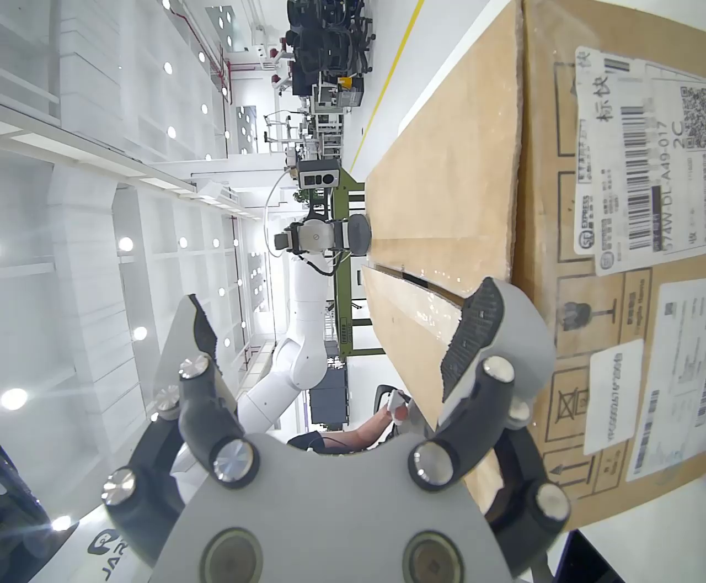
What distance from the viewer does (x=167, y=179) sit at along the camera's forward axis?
466.0cm

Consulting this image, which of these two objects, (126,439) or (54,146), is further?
(126,439)

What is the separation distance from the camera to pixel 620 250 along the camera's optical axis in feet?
0.289

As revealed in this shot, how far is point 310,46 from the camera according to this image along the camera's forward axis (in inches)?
127.70

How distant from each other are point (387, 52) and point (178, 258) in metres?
5.045

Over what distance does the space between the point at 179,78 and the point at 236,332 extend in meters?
5.762

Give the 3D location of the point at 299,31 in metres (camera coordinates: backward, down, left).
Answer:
(-3.215, -3.175, 0.525)

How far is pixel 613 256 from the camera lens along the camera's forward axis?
88mm

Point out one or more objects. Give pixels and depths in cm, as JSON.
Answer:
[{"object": "box", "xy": [458, 155], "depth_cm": 11.6}]

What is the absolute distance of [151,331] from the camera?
4.586 meters

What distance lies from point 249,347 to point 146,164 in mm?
4620

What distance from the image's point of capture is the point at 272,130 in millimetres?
6077

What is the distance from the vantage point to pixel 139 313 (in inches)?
174.82

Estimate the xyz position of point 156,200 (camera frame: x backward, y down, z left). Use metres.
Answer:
(-4.852, -1.454, 3.470)

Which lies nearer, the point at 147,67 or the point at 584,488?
the point at 584,488

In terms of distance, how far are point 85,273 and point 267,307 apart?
3.799 meters

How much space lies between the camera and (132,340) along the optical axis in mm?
4281

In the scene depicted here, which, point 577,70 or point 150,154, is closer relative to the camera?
point 577,70
